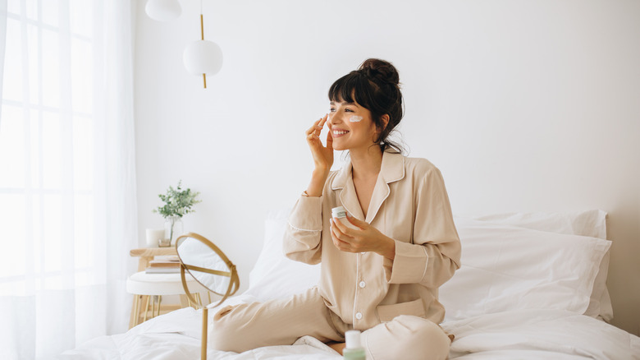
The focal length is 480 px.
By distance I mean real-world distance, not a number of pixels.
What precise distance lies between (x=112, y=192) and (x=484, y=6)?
2.28 m

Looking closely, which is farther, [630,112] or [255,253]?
[255,253]

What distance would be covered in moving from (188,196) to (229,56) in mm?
900

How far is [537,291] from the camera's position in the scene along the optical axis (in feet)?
5.53

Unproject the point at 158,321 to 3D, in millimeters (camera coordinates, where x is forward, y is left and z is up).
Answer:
(1645, 558, -490)

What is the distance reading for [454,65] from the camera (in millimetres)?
2258

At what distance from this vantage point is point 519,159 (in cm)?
209

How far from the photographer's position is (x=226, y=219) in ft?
9.53

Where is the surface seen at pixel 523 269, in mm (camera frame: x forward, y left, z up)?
(1782, -765, -334)

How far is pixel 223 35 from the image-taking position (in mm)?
2967

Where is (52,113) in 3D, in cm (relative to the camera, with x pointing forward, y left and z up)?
(253, 142, 35)

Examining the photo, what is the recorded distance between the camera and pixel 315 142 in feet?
5.26

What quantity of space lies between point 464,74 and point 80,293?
7.60ft

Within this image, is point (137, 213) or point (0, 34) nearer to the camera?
point (0, 34)

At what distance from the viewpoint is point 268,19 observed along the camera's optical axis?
283 centimetres

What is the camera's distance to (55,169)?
8.23ft

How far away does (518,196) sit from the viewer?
209cm

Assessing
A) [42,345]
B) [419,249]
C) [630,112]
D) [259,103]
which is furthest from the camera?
[259,103]

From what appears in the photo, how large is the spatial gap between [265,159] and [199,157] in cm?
50

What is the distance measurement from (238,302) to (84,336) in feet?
4.10

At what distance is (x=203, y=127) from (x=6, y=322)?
4.79 feet

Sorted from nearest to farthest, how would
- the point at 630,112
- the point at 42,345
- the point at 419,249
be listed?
the point at 419,249 → the point at 630,112 → the point at 42,345
